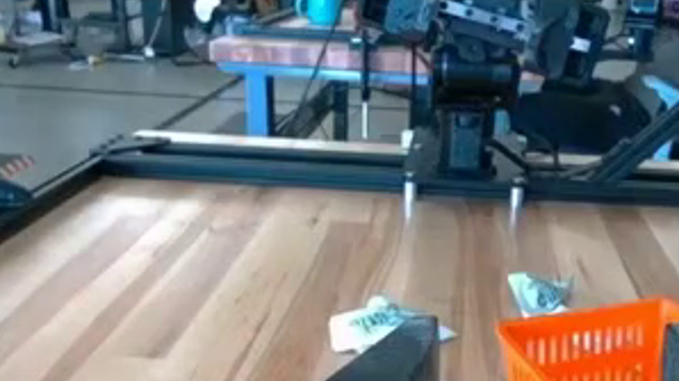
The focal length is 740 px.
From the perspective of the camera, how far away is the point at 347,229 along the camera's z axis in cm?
66.4

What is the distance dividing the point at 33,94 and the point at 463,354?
13.495 ft

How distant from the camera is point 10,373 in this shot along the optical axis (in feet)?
1.520

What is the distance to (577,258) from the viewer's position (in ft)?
1.933

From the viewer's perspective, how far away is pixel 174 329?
1.655 feet

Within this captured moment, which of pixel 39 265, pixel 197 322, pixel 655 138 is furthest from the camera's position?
pixel 655 138

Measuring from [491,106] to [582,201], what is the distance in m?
0.137

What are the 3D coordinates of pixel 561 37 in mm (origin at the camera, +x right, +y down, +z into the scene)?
(169, -117, 549)

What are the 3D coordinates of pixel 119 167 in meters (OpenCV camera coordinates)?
(-0.218, -0.022, 0.821)

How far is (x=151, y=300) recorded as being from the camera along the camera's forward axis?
54.5cm

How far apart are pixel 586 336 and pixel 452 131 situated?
37.4 centimetres

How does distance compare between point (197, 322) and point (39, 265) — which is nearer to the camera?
point (197, 322)

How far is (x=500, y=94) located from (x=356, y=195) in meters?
0.175

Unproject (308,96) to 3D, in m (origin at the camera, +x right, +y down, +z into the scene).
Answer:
(-0.073, -0.260, 2.149)

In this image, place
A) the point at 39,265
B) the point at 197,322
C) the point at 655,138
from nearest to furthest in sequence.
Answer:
the point at 197,322, the point at 39,265, the point at 655,138

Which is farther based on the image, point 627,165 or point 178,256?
point 627,165

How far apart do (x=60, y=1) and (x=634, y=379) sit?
486.0cm

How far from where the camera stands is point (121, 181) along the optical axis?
801 millimetres

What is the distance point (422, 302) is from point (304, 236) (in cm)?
15.8

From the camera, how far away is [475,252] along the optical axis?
605mm

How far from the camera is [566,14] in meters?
0.547

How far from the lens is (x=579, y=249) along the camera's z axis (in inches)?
23.83
